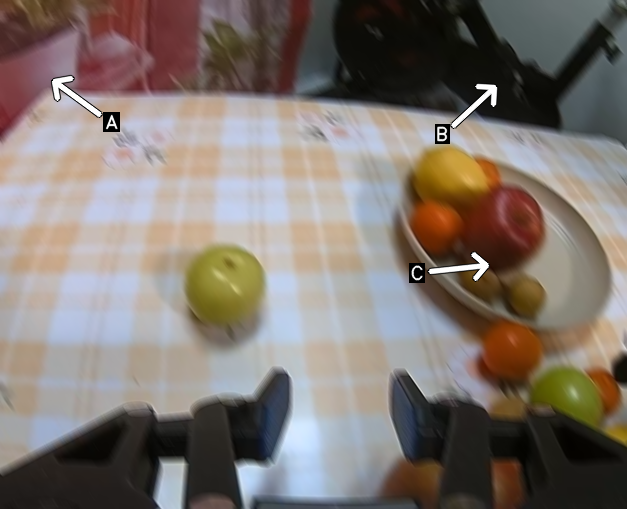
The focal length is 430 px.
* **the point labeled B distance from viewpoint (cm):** 120
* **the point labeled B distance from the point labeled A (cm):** 121
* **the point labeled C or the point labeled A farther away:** point labeled A
